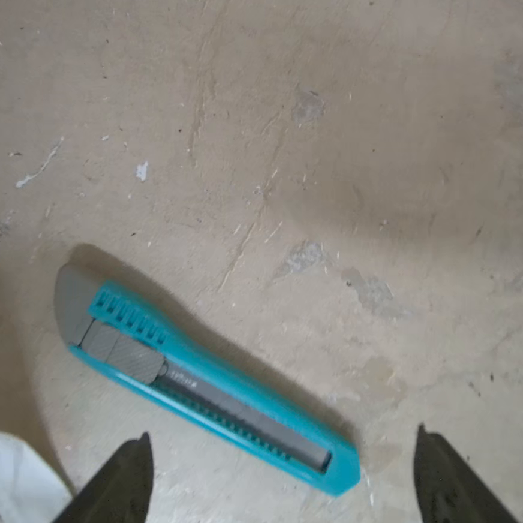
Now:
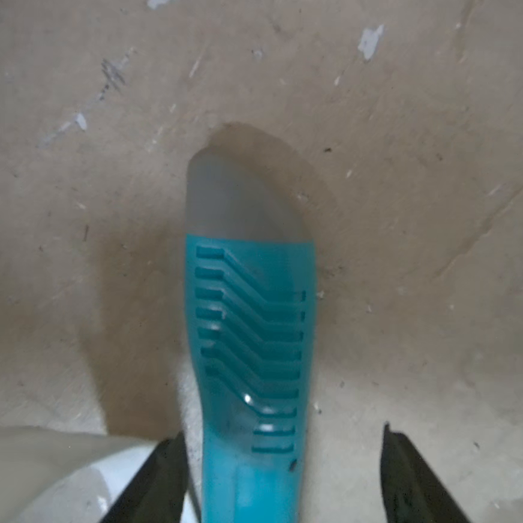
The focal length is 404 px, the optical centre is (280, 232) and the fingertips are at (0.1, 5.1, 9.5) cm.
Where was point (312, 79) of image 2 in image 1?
[115, 199]
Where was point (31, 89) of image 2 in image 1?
out of view
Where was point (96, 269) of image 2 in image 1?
[11, 341]
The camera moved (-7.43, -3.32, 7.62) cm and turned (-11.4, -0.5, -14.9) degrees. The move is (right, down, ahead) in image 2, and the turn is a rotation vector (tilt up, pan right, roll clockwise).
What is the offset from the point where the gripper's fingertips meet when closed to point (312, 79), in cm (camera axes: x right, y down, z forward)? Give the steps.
Same point in image 1: (115, 199)
Lens distortion: small
Without the rotation = (115, 199) rotated by (11.4, 0.5, 14.9) degrees = (137, 73)
Parallax in x = 137 - 312 = -175 px
Pixels from centre = 137 - 280 = -143 px
Depth = (focal length × move right - pixels from centre × move ahead) / parallax = (404 × (-7.43) - (-143) × 7.62) / (-175) = (-3001.72 - (-1089.66)) / (-175) = -1912.06 / (-175) = 10.9 cm
Right of the camera ≈ 0.9 cm
Down from the camera ≈ -3.8 cm
Offset = (right, down, depth) - fingertips = (0.9, -3.8, 10.9) - (0.1, 5.1, 9.5) = (0.8, -8.9, 1.4) cm
Between the fingers? no
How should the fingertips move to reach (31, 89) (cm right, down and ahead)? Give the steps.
Same point in image 1: out of view, so can't triangulate
Depth ≈ 10.5 cm
Right of the camera ≈ -6.5 cm
Down from the camera ≈ -3.5 cm
Offset = (right, down, depth) - fingertips = (-6.5, -3.5, 10.5) - (0.1, 5.1, 9.5) = (-6.6, -8.6, 1.0) cm
Between the fingers? no
